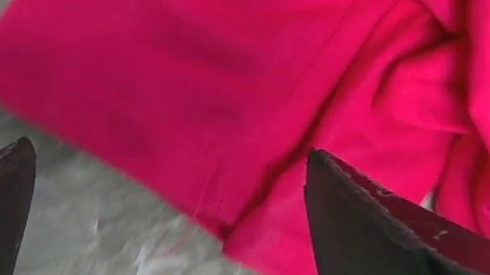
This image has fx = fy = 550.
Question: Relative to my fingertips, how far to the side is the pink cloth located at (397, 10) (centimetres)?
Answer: right: 9.0

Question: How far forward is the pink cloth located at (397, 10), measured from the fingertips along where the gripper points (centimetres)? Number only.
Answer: 8.8

